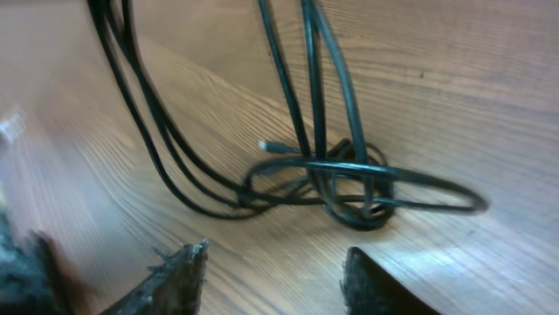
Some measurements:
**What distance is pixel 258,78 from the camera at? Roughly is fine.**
Around 15 inches

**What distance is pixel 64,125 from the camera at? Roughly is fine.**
Around 23 inches

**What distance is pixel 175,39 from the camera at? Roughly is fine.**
Around 21 inches

